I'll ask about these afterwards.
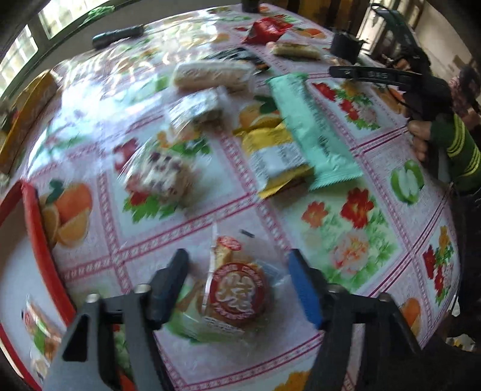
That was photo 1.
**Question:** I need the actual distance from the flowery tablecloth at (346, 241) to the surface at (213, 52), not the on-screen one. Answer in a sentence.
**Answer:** The Euclidean distance from the flowery tablecloth at (346, 241) to the surface at (213, 52) measures 29.7 cm.

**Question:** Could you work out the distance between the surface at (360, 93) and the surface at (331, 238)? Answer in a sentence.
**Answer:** The surface at (331, 238) lies at a distance from the surface at (360, 93) of about 22.0 cm.

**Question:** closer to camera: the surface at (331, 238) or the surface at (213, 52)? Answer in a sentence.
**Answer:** The nearer to the camera, of the surface at (331, 238) and the surface at (213, 52), is the surface at (331, 238).

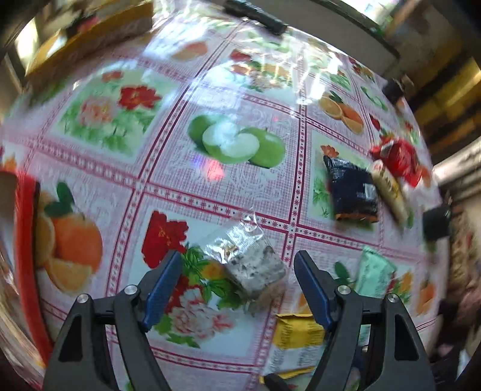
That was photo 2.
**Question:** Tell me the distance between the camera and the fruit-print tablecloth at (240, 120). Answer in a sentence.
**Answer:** From the lens, the fruit-print tablecloth at (240, 120) is about 15.7 cm away.

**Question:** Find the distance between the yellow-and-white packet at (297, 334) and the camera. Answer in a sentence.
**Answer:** Seen from the camera, the yellow-and-white packet at (297, 334) lies at a depth of 10.4 cm.

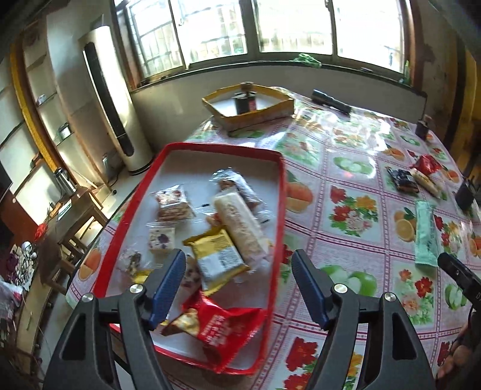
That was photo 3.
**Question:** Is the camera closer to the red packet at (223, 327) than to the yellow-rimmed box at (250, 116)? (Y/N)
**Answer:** Y

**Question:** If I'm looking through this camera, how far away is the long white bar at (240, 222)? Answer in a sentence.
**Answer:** The camera is separated from the long white bar at (240, 222) by 20.1 cm.

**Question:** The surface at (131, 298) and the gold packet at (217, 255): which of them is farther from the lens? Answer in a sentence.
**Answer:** Of the surface at (131, 298) and the gold packet at (217, 255), the one farther from the camera is the gold packet at (217, 255).

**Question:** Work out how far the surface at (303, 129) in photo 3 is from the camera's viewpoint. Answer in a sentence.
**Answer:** The range from the camera to the surface at (303, 129) in photo 3 is 39.9 cm.

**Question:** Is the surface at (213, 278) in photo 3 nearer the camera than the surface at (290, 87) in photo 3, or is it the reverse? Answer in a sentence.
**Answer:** Looking at the surface at (213, 278) in photo 3 and the surface at (290, 87) in photo 3, what sits nearer the lens is the surface at (213, 278) in photo 3.

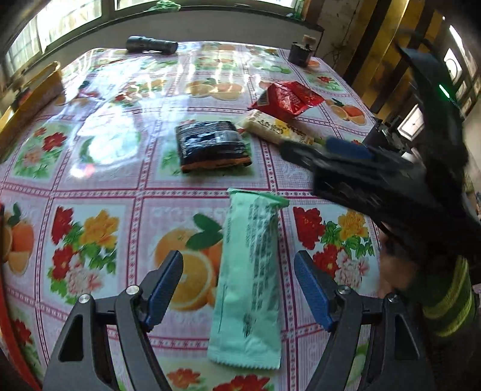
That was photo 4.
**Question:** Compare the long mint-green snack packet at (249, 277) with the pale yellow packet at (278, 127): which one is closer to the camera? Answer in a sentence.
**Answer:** From the camera's viewpoint, the closer of the long mint-green snack packet at (249, 277) and the pale yellow packet at (278, 127) is the long mint-green snack packet.

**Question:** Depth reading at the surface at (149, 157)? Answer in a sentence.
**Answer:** From the lens, the surface at (149, 157) is about 16.7 cm away.

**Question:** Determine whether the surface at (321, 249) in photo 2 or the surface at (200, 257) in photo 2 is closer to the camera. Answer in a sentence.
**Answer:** Of the surface at (321, 249) in photo 2 and the surface at (200, 257) in photo 2, the shallower in depth is the surface at (200, 257) in photo 2.

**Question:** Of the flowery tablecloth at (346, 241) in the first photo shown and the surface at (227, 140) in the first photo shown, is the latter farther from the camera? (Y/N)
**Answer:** Y

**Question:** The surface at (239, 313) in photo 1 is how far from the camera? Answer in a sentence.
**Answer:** The camera is separated from the surface at (239, 313) in photo 1 by 9.5 cm.

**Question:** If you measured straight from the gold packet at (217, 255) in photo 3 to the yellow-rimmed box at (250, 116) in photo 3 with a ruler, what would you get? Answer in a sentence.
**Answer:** A straight line from the gold packet at (217, 255) in photo 3 to the yellow-rimmed box at (250, 116) in photo 3 would be 32.2 cm long.

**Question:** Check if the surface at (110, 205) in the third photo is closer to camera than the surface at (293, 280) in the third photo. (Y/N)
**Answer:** N

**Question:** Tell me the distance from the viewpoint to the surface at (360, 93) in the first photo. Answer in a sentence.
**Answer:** The estimated depth of the surface at (360, 93) in the first photo from the camera is 18.9 cm.

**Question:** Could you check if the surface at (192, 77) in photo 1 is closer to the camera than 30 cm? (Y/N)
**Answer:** Y

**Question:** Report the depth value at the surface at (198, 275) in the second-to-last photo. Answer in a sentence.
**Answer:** The surface at (198, 275) in the second-to-last photo appears at a camera distance of 17.7 cm.

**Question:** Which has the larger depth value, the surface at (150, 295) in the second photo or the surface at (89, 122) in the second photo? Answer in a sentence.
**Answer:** Depth comparison of the surface at (150, 295) in the second photo and the surface at (89, 122) in the second photo: the farther is the surface at (89, 122) in the second photo.

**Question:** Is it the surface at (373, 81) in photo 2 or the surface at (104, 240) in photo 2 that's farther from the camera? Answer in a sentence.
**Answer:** Of the two, the surface at (373, 81) in photo 2 and the surface at (104, 240) in photo 2, the farther is the surface at (373, 81) in photo 2.

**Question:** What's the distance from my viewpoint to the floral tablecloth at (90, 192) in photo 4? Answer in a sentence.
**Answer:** The range from the camera to the floral tablecloth at (90, 192) in photo 4 is 14.0 cm.

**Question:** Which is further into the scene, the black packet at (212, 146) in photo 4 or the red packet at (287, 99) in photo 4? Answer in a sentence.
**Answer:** Of the black packet at (212, 146) in photo 4 and the red packet at (287, 99) in photo 4, the one farther from the camera is the red packet.

